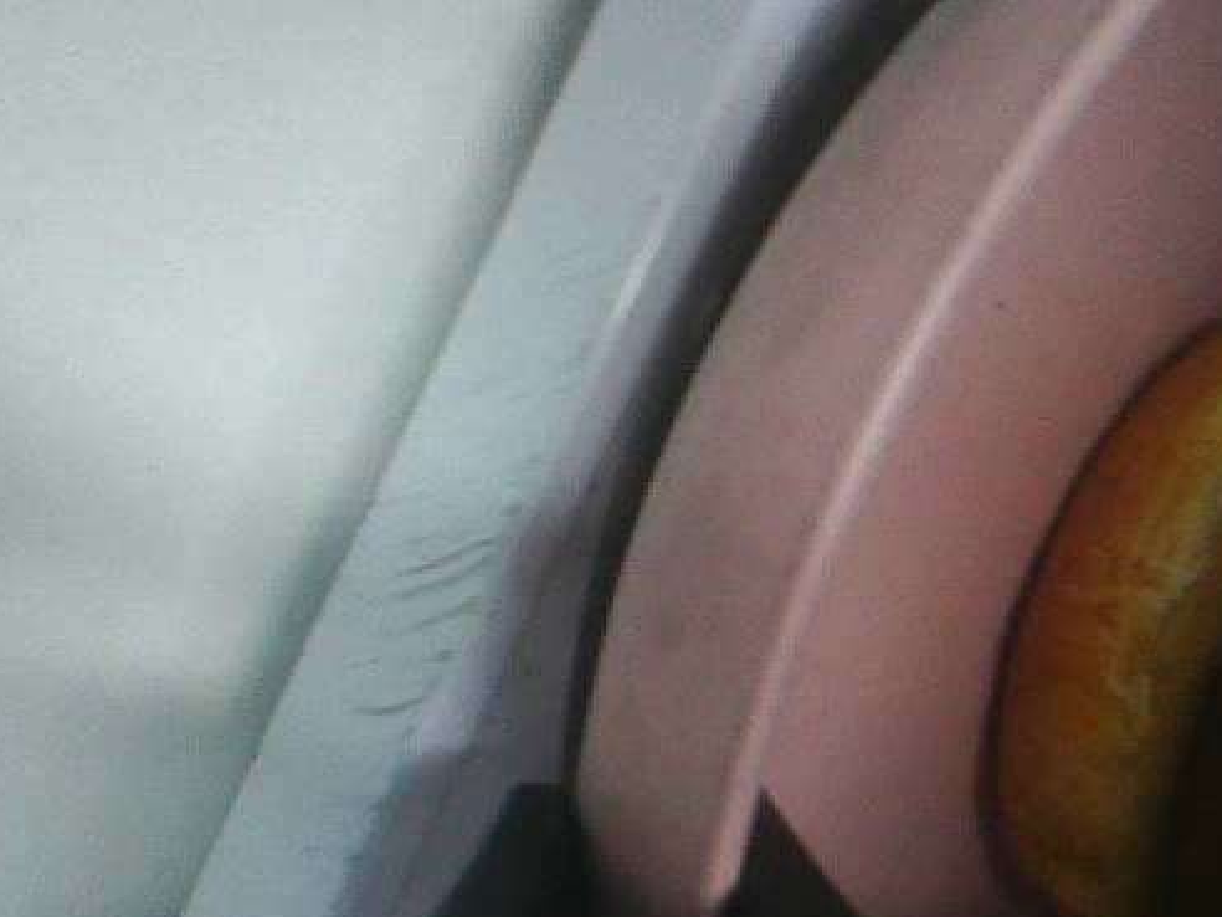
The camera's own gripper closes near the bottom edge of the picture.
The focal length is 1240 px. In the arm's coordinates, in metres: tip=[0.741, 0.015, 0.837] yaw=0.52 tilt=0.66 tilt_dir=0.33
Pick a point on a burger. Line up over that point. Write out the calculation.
Burger: pixel (1168, 597)
Spot straight below the gripper: (475, 736)
Gap right in the picture ≈ 0.093 m
Gap up in the picture ≈ 0.001 m
Picture right, in the arm's axes = (cos(yaw), sin(yaw)) = (cos(0.52), sin(0.52)) = (0.868, 0.497)
Picture up, in the arm's axes = (-sin(yaw), cos(yaw)) = (-0.497, 0.868)
Move = gap right · picture right + gap up · picture up = 0.093 · (0.868, 0.497) + 0.001 · (-0.497, 0.868) = (0.080, 0.047) m
New position = tip + move = (0.741, 0.015) + (0.080, 0.047) = (0.821, 0.062) m
Distance to move = √(0.080² + 0.047²) = 0.093 m
Lined up to begin with (within 0.02 m)? 0.093 ≥ 0.02, so no
